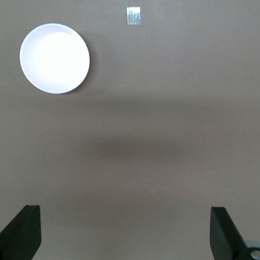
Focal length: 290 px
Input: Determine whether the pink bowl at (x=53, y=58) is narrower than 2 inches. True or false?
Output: False.
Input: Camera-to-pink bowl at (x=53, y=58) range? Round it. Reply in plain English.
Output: The z-distance from the camera to the pink bowl at (x=53, y=58) is 21 inches.
